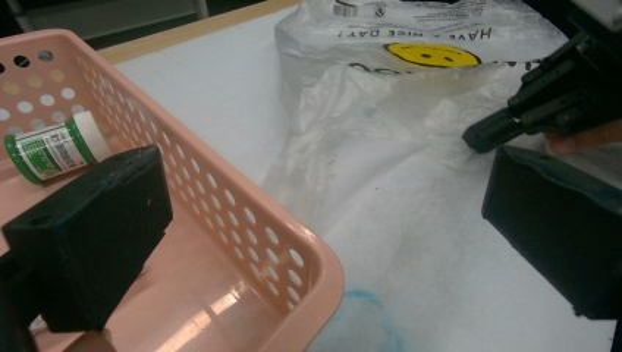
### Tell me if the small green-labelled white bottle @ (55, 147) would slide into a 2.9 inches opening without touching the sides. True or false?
True.

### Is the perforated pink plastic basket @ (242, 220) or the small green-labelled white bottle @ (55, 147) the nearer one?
perforated pink plastic basket

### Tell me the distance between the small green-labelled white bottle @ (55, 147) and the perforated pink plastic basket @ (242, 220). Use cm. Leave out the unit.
16.9

